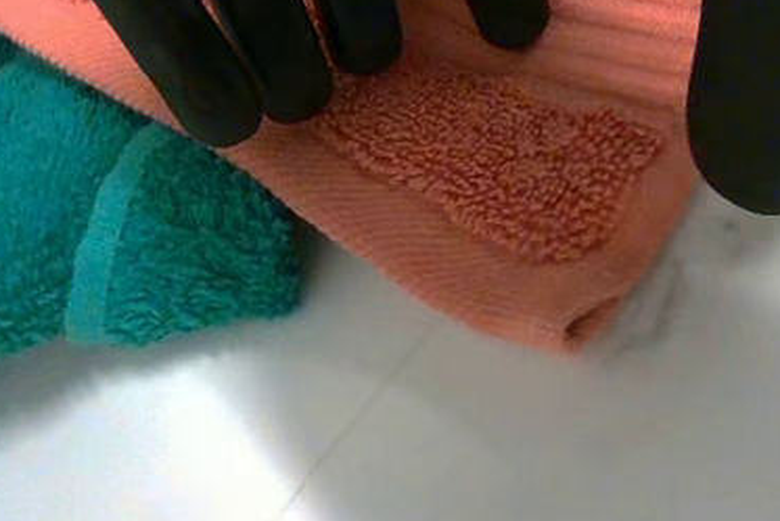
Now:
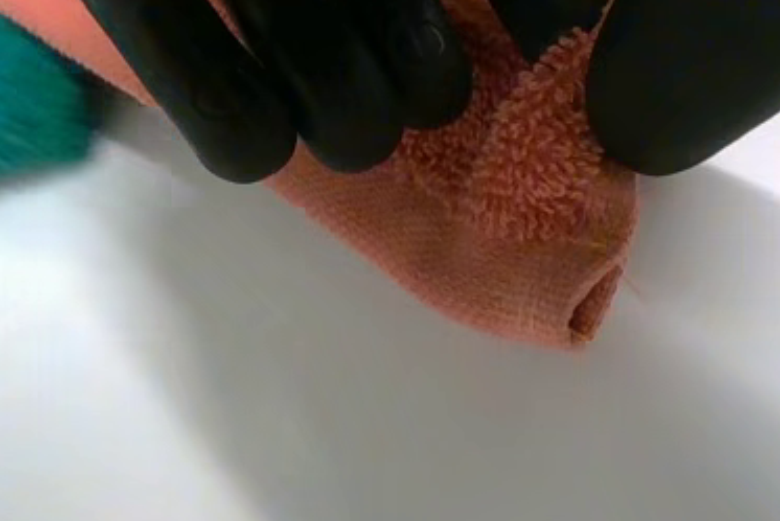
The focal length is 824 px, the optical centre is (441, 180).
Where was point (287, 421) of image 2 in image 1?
out of view
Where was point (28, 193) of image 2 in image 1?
[226, 361]
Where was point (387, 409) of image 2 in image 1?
out of view
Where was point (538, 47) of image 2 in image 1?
moved
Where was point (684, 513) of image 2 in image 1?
out of view
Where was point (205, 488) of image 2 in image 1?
out of view
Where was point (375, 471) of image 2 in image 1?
out of view
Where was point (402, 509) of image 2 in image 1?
out of view
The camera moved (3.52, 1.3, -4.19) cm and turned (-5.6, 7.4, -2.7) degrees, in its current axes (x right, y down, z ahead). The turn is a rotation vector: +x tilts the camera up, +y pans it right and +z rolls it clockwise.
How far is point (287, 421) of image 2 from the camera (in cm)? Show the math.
Same point in image 1: out of view, so can't triangulate
Depth by eye ~ 13.6 cm
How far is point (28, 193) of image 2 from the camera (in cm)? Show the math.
Same point in image 1: (226, 361)
Lens distortion: small
Without the rotation = (226, 361) rotated by (5.6, -7.4, 2.7) degrees = (105, 271)
Shift in y = 271 - 193 = 78 px
Pixels from centre = 271 - 180 = 91 px
Depth = (focal length * move down - pixels from centre * move ahead) / shift = (824 * 1.3 - 91 * (-4.19)) / 78 = (1071.2 - (-381.29)) / 78 = 1452.49 / 78 = 18.6 cm
